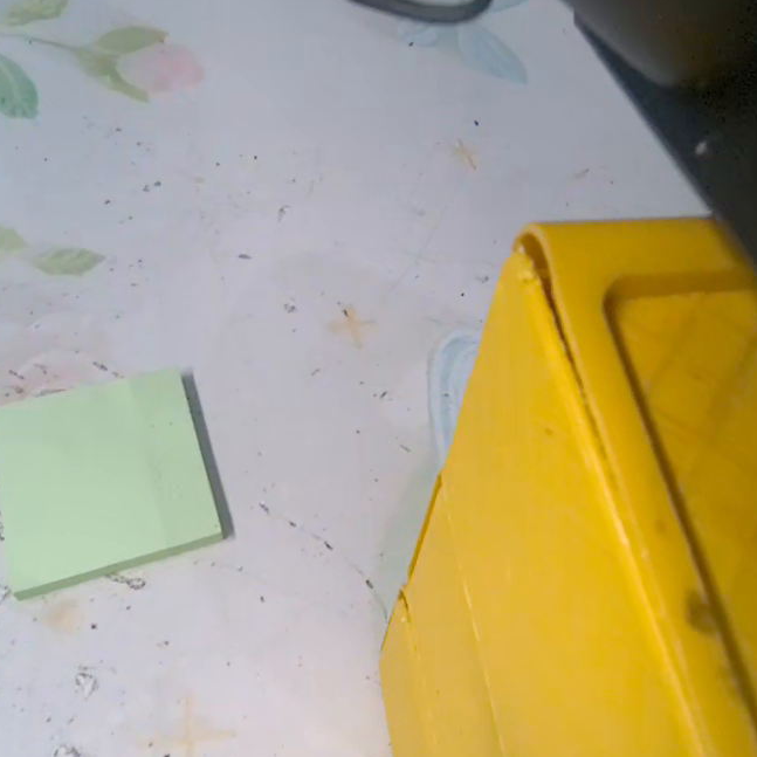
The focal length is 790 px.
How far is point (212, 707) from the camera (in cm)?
29.3
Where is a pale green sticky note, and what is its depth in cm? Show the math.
Position in the image: (101, 463)
Edges: (71, 390), (120, 570)
Apparent span = sqrt((120 - 71)^2 + (570 - 390)^2) = 187 px
True span ≈ 8.0 cm
Distance = focal length * true span / apparent span = 790 * 8.0 / 187 = 33.8 cm
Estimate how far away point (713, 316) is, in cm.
11.2
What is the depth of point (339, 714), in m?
0.299
